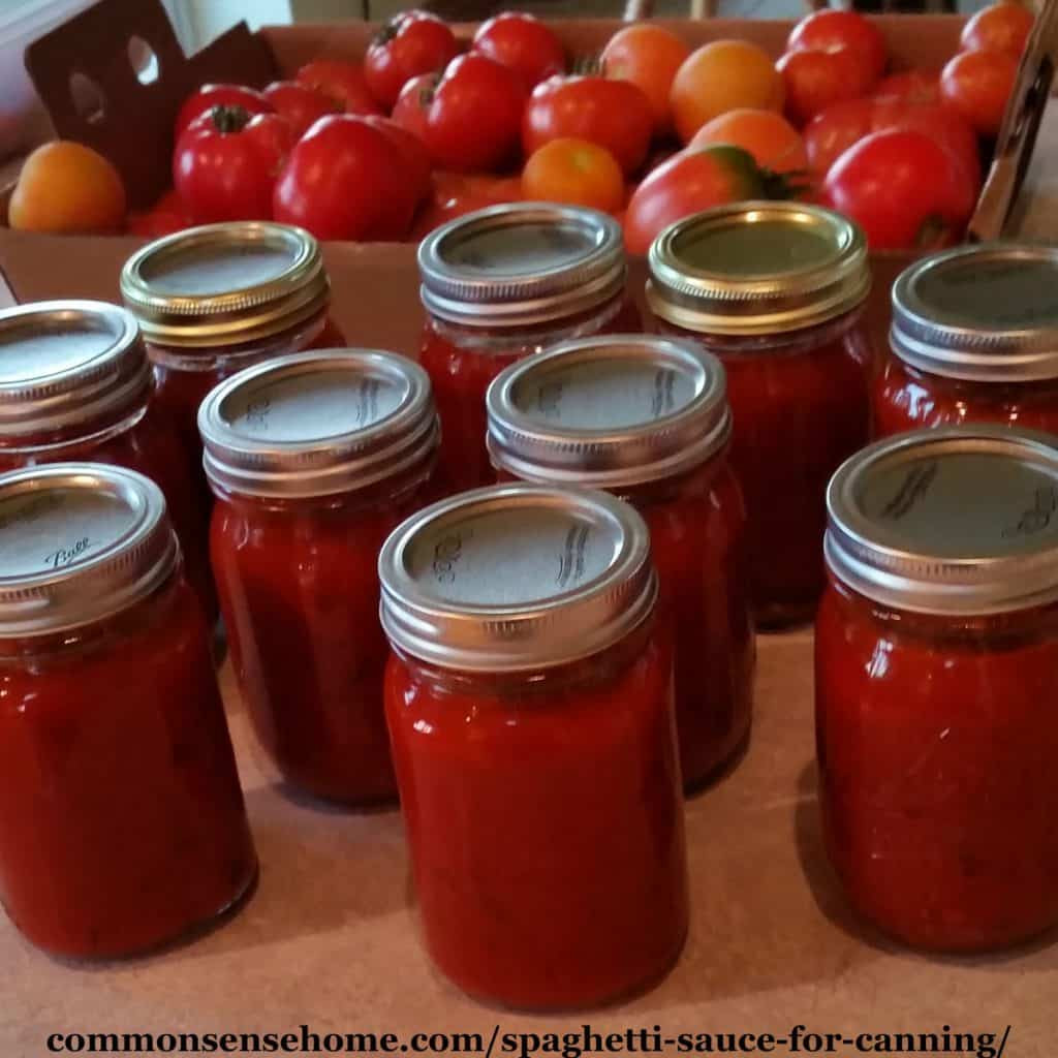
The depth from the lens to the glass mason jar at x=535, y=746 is 62.0 centimeters.
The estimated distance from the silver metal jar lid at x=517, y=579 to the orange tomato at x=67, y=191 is 41.8 centimeters.
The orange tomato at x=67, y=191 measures 5.0 centimeters across.
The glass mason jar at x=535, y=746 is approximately 8.2 centimeters in width.
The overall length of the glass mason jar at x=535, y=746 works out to 15.3 centimeters.
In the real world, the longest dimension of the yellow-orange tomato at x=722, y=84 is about 5.3 centimeters.
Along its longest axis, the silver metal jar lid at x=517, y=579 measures 7.8 centimeters.
